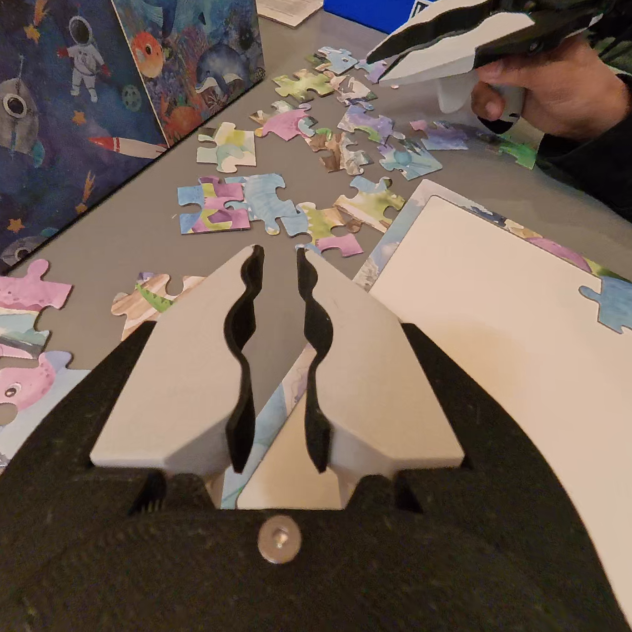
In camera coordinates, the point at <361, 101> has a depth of 14.2 inches.
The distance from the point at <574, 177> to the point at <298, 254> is 13.0 inches.
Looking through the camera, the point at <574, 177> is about 13.7 inches away.
